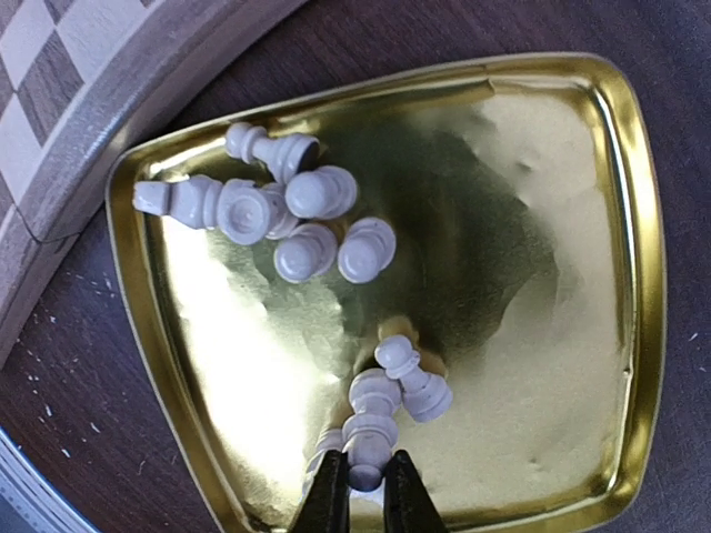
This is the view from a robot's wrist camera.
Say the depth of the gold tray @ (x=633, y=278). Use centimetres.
11.2 centimetres
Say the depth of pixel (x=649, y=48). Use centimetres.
9.4 centimetres
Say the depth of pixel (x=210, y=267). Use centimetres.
12.3 centimetres
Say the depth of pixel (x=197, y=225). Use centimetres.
10.0 centimetres
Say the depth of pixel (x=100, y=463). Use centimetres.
16.2 centimetres
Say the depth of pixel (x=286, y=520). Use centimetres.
15.2 centimetres
